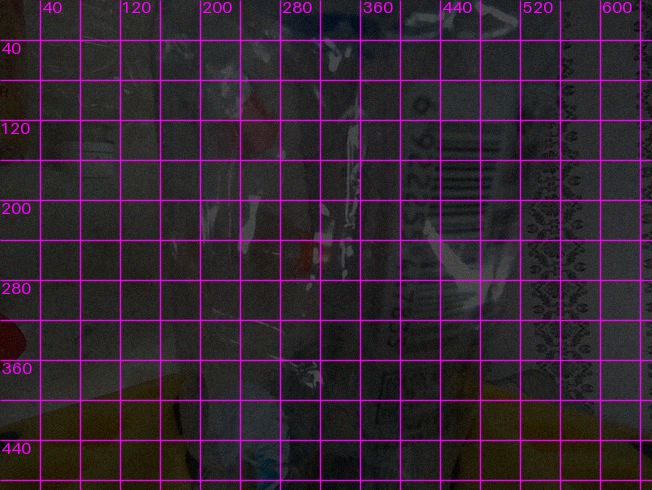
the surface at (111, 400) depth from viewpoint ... 76 mm.
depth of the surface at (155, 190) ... 332 mm.
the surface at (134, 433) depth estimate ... 64 mm.
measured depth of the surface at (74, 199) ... 265 mm.
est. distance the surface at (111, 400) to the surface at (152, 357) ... 263 mm.
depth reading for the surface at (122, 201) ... 300 mm.
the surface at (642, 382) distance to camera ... 548 mm.
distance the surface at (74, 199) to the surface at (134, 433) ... 249 mm.
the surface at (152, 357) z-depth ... 315 mm.
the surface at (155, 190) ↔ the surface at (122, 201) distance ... 37 mm.
